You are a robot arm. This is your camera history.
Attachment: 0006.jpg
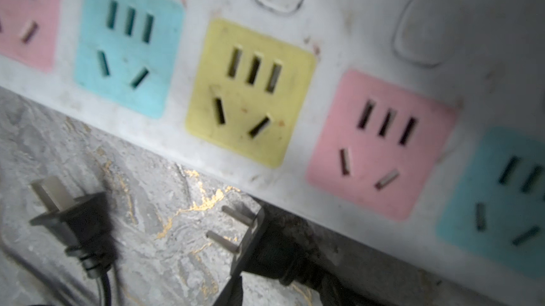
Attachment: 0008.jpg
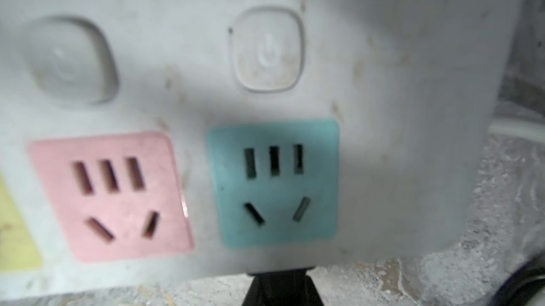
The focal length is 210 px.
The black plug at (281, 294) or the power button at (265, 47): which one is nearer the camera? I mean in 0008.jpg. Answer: The power button sits closer.
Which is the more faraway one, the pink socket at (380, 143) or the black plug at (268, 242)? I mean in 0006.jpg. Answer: I'd go with the black plug.
